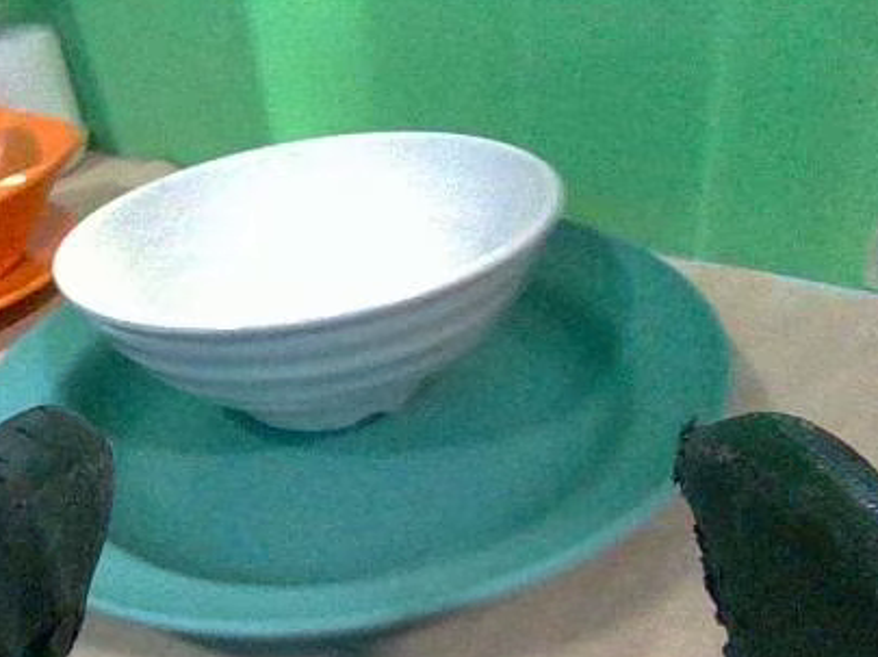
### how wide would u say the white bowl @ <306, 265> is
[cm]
I'd say 11.9 cm.

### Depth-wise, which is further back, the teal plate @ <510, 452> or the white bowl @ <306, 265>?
The more distant is the white bowl.

